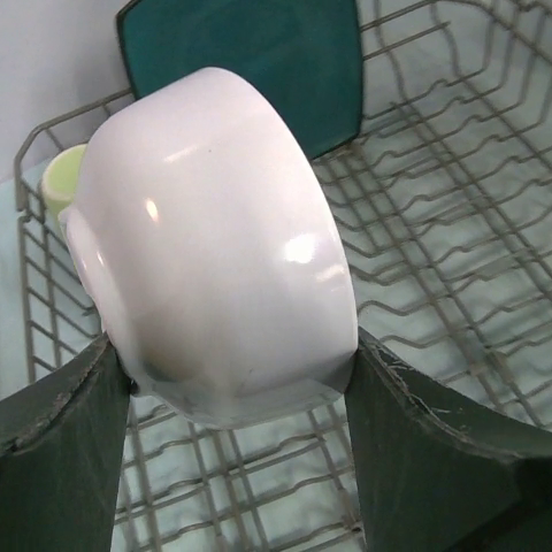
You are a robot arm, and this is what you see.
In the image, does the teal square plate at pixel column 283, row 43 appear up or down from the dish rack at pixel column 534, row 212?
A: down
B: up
B
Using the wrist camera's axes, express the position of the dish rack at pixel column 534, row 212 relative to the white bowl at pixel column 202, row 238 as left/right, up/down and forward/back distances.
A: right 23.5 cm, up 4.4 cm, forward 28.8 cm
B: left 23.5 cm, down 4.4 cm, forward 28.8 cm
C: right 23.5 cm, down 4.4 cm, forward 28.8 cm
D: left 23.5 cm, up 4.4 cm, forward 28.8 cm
A
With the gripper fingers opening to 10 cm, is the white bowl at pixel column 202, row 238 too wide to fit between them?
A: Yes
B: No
B
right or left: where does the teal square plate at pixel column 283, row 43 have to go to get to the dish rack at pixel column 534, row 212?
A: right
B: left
A
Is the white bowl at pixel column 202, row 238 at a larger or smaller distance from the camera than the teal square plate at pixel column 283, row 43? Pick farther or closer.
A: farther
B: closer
B
